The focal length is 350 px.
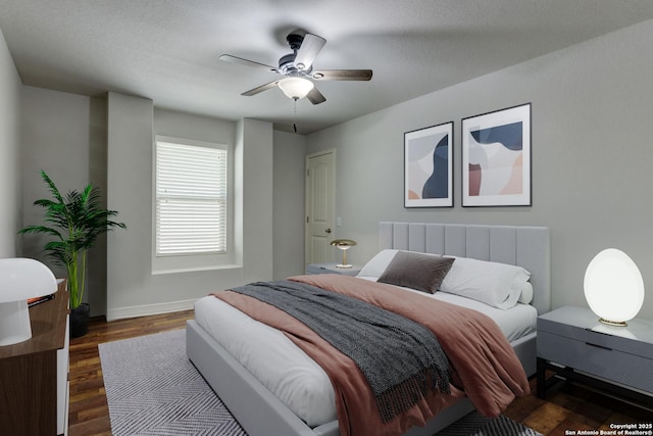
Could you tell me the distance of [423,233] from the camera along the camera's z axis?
149 inches

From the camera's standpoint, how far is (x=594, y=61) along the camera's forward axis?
2629mm

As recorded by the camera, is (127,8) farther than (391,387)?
Yes

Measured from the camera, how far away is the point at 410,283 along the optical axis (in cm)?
309

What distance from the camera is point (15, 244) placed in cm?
336

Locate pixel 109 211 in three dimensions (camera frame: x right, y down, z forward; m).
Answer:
(-2.34, -0.07, 3.79)

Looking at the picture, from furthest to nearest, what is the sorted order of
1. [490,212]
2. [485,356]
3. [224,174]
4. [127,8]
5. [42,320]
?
[224,174] → [490,212] → [127,8] → [485,356] → [42,320]

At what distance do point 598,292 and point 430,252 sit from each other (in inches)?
62.0

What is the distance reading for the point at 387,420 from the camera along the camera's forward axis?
152 centimetres

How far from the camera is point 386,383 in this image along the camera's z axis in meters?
1.58

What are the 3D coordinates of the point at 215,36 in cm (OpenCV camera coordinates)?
(-83, -137, 264)

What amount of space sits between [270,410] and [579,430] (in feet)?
5.89

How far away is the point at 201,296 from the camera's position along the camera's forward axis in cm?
464

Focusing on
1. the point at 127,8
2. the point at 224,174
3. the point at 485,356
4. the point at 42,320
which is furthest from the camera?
the point at 224,174

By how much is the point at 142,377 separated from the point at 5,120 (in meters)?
2.35

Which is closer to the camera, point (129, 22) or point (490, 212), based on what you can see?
point (129, 22)

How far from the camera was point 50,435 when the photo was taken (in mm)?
1239

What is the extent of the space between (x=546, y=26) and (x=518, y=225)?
155 cm

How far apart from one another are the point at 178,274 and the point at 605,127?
4582mm

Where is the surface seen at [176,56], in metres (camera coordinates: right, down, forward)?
(-1.29, -1.38, 3.01)

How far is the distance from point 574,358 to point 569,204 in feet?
3.84

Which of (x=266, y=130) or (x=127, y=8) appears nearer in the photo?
(x=127, y=8)

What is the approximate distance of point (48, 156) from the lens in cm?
391
